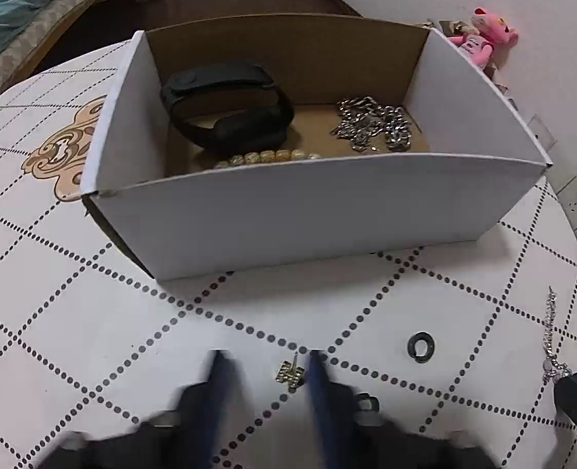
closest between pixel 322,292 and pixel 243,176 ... pixel 243,176
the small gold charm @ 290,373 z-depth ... 12.2 centimeters
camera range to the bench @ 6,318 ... 12.0 centimeters
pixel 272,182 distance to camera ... 9.0 centimeters
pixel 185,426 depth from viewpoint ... 6.9 centimeters
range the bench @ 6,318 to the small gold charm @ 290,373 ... 16.1 centimeters
